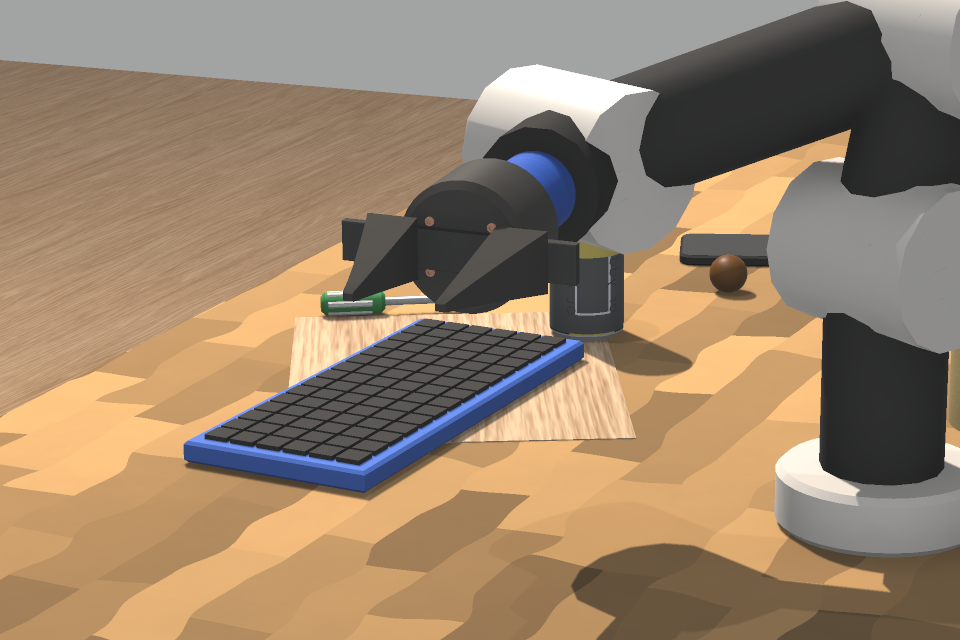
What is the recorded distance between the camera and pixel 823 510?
1.501 meters

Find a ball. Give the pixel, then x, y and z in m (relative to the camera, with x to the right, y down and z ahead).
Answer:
(728,273), at (0.186, -0.035, 2.002)

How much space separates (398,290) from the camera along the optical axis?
203.4 cm

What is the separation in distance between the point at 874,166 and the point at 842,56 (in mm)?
63

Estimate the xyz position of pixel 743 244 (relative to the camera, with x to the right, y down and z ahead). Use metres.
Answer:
(0.209, -0.060, 2.121)

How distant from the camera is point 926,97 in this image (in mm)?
1460

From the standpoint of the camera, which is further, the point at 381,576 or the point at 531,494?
the point at 531,494

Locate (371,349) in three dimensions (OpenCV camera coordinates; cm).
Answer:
(-7.4, 2.0, 182.8)

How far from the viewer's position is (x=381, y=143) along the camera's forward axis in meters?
6.313

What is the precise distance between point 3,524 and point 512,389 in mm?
368

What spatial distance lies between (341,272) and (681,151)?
2.089ft

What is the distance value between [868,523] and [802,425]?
0.234 meters

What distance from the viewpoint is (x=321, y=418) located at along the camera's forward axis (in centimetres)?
168.8

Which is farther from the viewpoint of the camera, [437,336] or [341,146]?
[341,146]

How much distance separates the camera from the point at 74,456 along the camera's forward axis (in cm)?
167.7

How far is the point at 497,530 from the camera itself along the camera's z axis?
154.5cm

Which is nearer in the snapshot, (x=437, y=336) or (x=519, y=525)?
(x=519, y=525)

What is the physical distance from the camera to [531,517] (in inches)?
61.62
